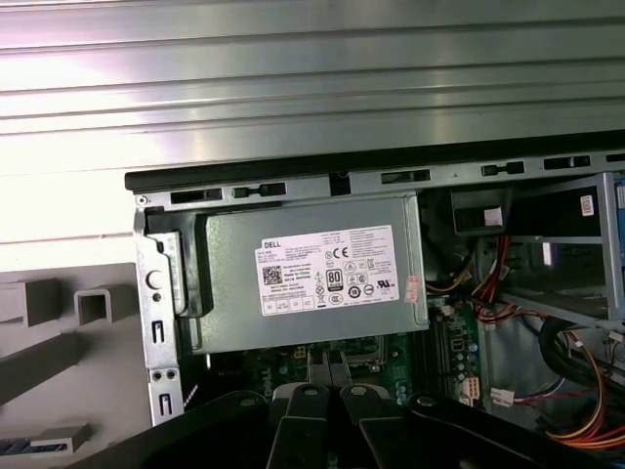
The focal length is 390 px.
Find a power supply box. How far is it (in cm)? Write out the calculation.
Position in the image: (312, 274)
Edge pixels: (210, 282), (420, 260)
Size in pixels = √((420 - 210)² + (282 - 260)²) = 211 px
Real size ≈ 11.9 cm
Depth = focal length · real size / size in pixels = 390 · 11.9 / 211 = 22.0 cm
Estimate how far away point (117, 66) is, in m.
0.37
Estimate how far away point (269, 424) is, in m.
0.11
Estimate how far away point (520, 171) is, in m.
0.21
